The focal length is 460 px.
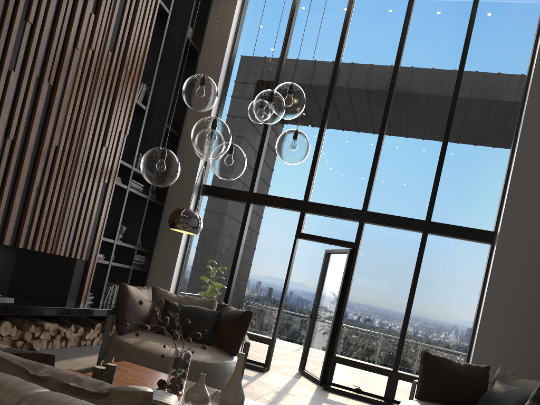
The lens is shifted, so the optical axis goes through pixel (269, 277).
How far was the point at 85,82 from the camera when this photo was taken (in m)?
4.91

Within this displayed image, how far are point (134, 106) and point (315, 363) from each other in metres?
4.27

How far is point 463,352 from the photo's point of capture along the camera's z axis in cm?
599

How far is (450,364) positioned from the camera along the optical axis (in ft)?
15.6

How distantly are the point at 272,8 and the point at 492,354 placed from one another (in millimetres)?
6010

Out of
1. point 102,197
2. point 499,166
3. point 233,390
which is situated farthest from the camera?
point 499,166

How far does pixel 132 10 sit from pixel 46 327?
146 inches

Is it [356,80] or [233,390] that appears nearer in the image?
[233,390]

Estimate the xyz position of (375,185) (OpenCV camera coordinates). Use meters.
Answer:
(1.48, -1.30, 6.51)

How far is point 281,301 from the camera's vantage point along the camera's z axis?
6630mm

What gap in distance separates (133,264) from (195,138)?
435 centimetres

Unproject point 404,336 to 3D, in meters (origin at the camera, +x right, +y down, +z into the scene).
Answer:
(1.78, 0.78, 6.11)

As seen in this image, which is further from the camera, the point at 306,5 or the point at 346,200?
the point at 306,5

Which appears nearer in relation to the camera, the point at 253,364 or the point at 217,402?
the point at 217,402

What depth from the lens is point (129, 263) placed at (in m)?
6.65

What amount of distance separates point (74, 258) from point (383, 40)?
521 cm

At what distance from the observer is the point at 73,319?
6028 mm

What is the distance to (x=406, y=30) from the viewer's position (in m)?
6.48

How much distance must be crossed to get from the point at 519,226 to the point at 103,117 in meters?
5.14

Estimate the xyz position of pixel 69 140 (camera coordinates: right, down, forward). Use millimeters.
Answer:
(-2096, -1436, 4834)

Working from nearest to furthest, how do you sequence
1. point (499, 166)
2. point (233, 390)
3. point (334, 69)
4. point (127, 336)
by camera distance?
point (233, 390) → point (127, 336) → point (499, 166) → point (334, 69)

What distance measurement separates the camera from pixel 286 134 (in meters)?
3.08

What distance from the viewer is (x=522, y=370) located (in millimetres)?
5545
